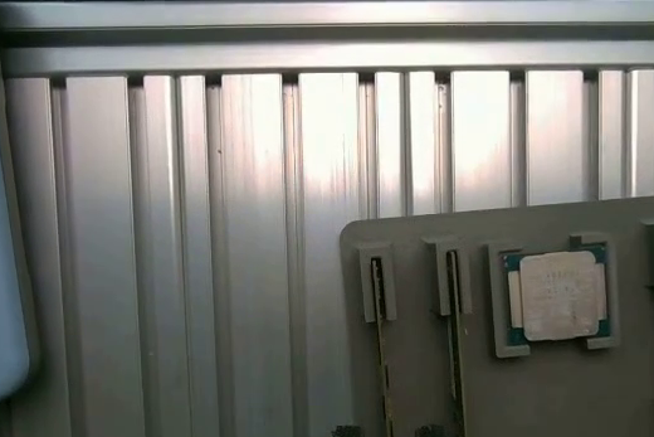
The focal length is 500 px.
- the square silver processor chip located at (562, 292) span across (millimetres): 43
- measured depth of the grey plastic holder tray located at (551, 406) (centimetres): 26.1
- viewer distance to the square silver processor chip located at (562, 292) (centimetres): 24.6
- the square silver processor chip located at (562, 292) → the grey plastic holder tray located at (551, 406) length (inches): 2.5
